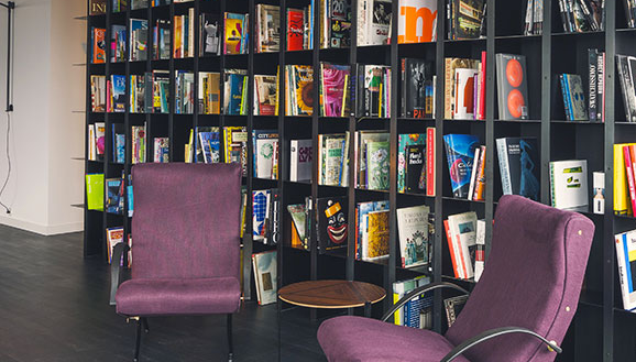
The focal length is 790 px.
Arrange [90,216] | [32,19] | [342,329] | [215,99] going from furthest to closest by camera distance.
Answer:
[32,19]
[90,216]
[215,99]
[342,329]

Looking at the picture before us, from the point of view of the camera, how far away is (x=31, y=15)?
360 inches

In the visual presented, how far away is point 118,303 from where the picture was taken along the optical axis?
4.27 m

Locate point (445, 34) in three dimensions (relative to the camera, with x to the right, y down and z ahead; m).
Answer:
(0.72, -0.83, 4.44)

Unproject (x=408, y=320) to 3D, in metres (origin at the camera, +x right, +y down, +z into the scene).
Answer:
(0.55, 0.84, 4.73)

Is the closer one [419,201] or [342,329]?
[342,329]

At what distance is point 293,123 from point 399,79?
120 centimetres

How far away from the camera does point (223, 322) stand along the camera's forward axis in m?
5.21

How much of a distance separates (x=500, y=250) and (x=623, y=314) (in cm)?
95

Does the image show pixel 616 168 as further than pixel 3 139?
No

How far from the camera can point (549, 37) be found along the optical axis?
12.8ft

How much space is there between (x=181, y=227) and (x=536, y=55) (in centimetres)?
229

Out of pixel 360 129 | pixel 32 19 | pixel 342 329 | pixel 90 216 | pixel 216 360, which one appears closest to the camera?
pixel 342 329

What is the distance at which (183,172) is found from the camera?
4.84 metres

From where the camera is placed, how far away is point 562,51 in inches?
163

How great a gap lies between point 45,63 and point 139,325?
5474 millimetres

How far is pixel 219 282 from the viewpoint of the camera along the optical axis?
4.45 metres

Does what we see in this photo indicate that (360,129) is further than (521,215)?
Yes

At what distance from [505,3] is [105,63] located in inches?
173

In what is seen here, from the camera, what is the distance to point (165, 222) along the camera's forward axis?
4781 millimetres

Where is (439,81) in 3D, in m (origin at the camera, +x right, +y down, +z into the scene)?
(0.70, -0.57, 4.46)

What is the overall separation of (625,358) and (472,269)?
941 millimetres

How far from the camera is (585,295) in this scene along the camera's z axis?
3.97m
